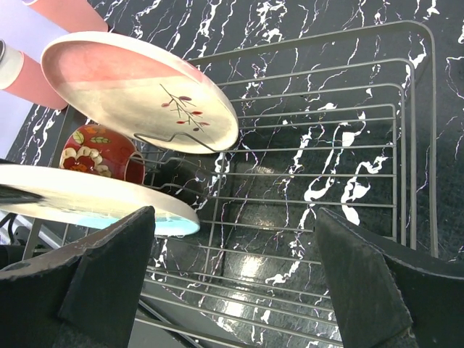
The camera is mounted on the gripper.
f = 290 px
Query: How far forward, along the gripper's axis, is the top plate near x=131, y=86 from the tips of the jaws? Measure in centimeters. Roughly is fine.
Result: 17 centimeters
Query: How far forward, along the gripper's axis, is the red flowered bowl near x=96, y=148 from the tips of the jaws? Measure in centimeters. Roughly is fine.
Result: 15 centimeters
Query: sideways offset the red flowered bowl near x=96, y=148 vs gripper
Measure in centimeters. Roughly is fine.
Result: left by 16 centimeters
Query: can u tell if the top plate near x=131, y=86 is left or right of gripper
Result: left
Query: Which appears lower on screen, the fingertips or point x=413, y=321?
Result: point x=413, y=321
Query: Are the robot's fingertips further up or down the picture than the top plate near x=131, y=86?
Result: down
